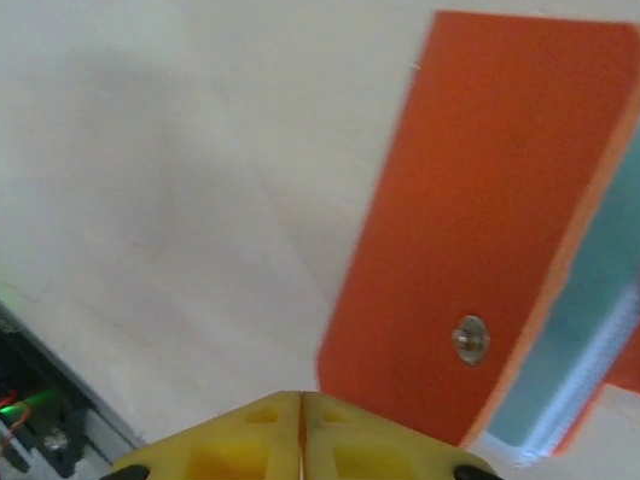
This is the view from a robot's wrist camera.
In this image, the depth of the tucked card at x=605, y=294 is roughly 4 in.
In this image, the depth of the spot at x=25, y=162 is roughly 10 in.
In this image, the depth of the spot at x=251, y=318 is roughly 7 in.
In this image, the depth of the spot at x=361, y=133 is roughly 6 in.
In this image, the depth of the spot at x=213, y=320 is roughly 8 in.
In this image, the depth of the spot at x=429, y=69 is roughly 5 in.
